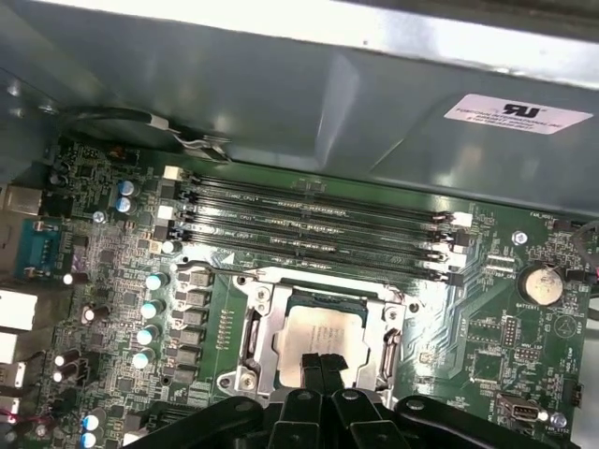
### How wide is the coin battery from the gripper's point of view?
~0.024m

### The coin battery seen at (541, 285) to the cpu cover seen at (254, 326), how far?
~0.154m

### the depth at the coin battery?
~0.195m

